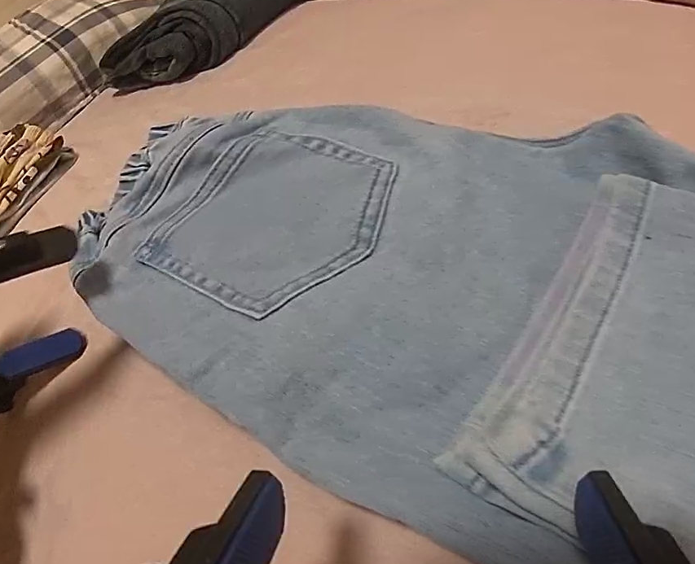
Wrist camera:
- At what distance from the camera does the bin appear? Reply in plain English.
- No bin in view, so I can't say.
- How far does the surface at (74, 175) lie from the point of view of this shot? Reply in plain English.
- It's about 45.8 centimeters away.
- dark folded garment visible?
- Yes
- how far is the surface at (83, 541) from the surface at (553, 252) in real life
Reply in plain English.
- ~23.2 centimeters
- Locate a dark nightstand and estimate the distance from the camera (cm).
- I can't answer that: there isn't a dark nightstand in the photo.
